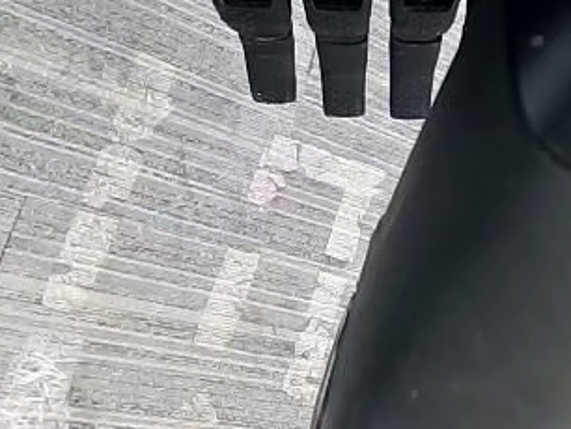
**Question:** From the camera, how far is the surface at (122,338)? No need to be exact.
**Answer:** about 65 cm

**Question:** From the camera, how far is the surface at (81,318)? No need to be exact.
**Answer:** about 63 cm

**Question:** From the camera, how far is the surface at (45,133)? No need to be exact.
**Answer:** about 61 cm

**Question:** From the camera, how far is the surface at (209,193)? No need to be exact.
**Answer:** about 67 cm

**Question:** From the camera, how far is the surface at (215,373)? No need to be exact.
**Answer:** about 68 cm

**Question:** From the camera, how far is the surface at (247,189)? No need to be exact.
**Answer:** about 68 cm

